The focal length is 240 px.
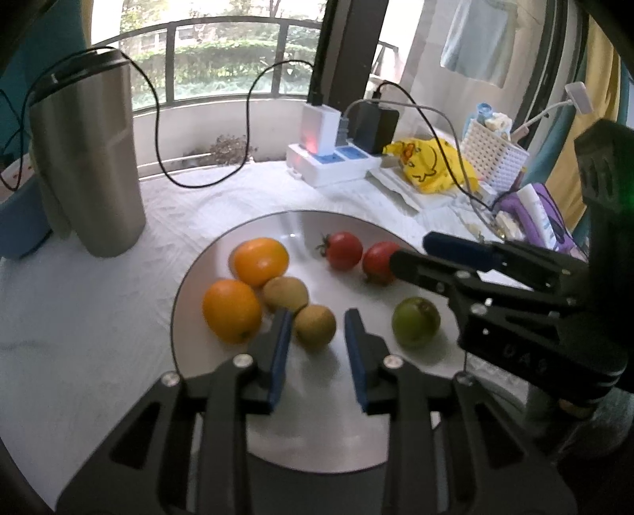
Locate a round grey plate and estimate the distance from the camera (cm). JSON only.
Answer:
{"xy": [317, 427], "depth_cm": 10.5}

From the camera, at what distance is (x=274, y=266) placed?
0.150 metres

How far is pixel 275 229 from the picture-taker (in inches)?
7.09

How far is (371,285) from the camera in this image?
178mm

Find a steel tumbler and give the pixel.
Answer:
[87, 158]

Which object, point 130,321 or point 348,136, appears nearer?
point 130,321

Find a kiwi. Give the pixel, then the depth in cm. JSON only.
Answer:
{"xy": [315, 328], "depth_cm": 12.3}

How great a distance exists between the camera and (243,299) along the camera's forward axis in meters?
0.124

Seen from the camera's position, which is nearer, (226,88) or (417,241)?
(417,241)

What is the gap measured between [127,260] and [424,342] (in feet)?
0.771

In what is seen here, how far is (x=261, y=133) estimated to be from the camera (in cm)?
160.2

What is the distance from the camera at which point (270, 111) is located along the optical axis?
1516mm

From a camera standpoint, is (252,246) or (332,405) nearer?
(332,405)

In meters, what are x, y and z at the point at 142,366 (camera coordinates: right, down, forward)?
(-0.107, 0.070, 0.111)

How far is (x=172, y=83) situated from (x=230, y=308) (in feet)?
5.908

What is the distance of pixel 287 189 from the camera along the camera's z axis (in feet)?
0.856

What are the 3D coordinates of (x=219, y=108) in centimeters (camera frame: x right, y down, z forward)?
(-65.2, -100.5, 135.1)

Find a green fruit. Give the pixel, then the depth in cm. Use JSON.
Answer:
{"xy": [415, 321], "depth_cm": 13.4}

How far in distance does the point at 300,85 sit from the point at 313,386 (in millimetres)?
2053

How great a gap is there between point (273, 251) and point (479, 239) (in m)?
0.258

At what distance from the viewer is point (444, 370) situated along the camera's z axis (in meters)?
0.119
